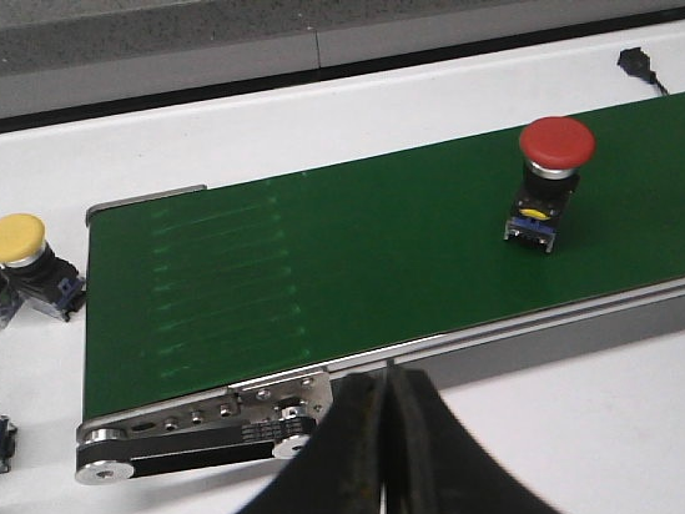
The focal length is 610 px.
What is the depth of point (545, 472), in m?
0.36
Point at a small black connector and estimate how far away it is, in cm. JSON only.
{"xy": [634, 61], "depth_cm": 56.7}
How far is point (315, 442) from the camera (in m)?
0.09
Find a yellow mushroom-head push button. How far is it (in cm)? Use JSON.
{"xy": [46, 280], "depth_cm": 40.4}
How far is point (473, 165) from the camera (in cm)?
41.4
